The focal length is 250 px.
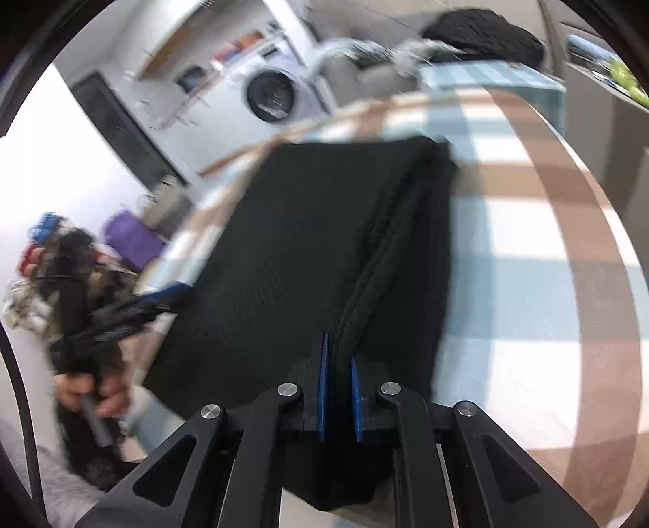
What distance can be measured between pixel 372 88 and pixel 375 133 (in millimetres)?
1350

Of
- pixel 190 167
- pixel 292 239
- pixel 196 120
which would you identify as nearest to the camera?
pixel 292 239

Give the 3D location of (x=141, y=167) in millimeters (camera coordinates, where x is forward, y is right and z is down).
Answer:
(2194, -2425, -1404)

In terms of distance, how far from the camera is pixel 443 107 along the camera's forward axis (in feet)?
0.999

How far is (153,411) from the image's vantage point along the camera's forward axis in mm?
205

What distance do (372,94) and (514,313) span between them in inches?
65.17

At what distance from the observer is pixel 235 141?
6.739 feet

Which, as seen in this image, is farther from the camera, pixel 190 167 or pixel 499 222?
pixel 190 167

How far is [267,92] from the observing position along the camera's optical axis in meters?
1.566

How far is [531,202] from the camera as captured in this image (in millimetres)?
161

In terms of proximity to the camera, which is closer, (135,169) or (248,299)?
(248,299)

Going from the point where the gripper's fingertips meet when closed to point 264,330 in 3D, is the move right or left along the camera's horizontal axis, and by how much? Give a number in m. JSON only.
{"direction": "left", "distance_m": 0.052}

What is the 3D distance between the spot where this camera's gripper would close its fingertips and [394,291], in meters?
0.051

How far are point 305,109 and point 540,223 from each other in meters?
2.026

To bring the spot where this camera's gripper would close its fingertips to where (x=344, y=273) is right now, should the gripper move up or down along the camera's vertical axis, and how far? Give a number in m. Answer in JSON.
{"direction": "up", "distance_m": 0.040}

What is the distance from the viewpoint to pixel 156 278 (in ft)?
1.200

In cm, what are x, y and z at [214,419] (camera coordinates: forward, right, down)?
(6.0, -3.6, 4.3)

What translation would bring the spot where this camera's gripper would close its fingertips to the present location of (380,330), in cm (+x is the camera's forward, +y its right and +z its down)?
(0.8, 2.6, -0.7)

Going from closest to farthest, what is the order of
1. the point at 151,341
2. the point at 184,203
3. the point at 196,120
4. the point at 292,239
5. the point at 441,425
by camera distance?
the point at 441,425
the point at 292,239
the point at 151,341
the point at 184,203
the point at 196,120

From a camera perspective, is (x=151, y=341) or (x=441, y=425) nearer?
(x=441, y=425)

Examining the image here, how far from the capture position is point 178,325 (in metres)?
0.215

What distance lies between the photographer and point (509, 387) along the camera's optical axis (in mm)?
110

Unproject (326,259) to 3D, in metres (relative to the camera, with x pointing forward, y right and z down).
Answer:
(0.189, -0.005, -0.015)

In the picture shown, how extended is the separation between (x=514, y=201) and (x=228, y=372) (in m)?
0.281

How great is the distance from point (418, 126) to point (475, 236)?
0.221 metres

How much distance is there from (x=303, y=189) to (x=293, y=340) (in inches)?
6.26

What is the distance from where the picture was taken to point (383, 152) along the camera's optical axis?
0.232 meters
